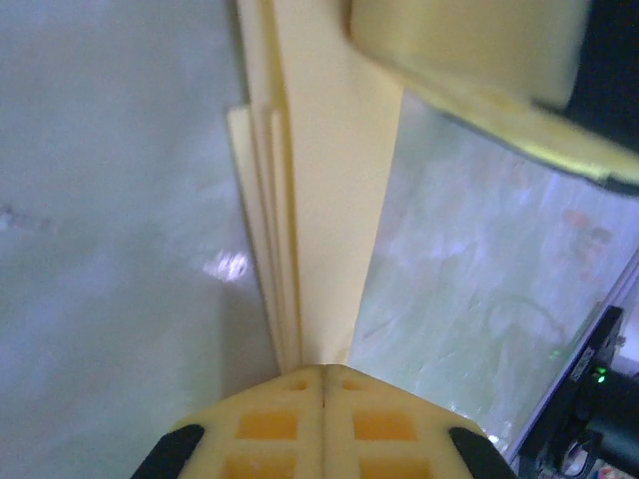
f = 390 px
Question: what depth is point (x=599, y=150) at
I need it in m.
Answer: about 0.061 m

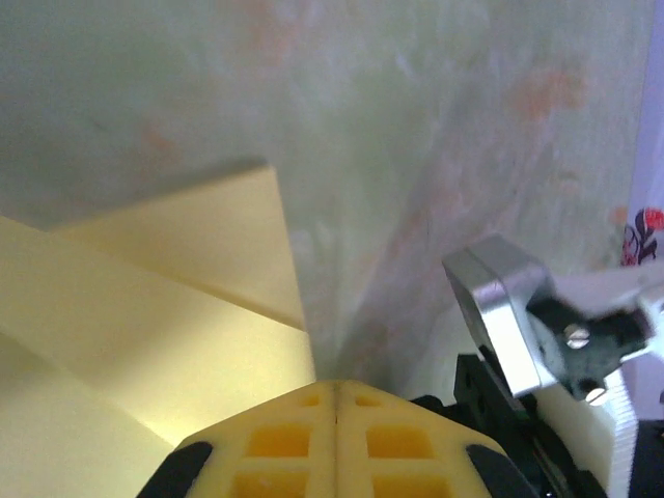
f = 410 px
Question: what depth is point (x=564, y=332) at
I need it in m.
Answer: about 0.108 m

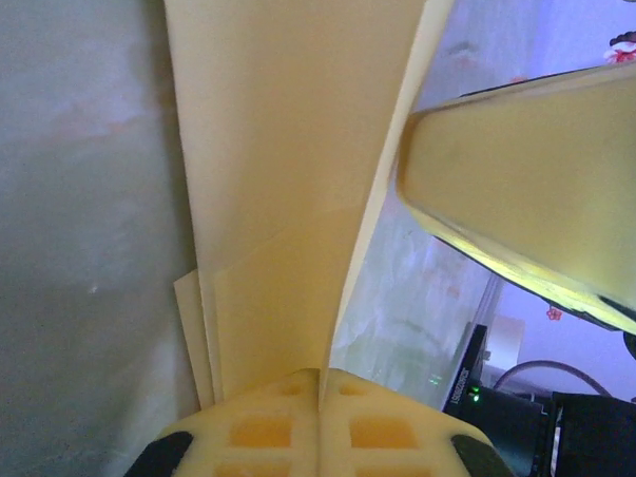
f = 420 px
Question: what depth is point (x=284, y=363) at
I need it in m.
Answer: about 0.083 m

